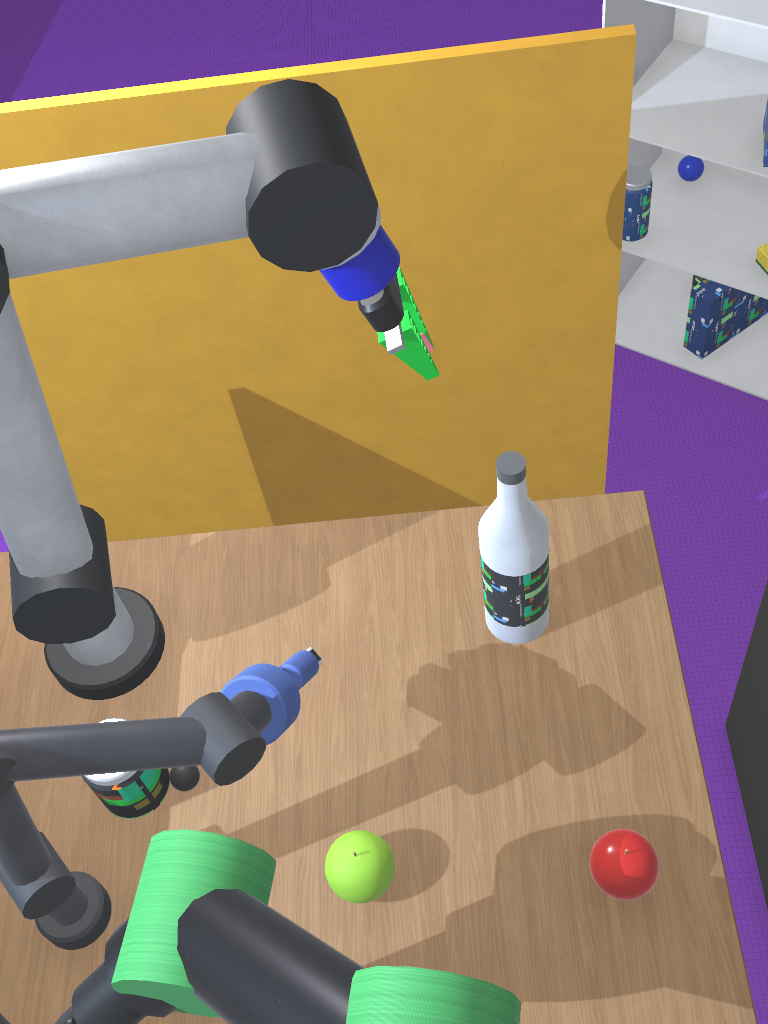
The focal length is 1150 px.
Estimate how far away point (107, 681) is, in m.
1.36
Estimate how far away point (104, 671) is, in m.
1.37
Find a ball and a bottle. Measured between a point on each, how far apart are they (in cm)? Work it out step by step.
Ball: at (184, 777), depth ≈ 128.3 cm
Bottle: at (514, 557), depth ≈ 121.8 cm
Offset across the image ≈ 43.7 cm
Depth offset = 128.3 − 121.8 = 6.5 cm
Straight-line distance = √(offset across the image² + depth offset²) = √(43.7² + 6.5²) = 44.2 cm
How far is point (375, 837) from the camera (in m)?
1.20
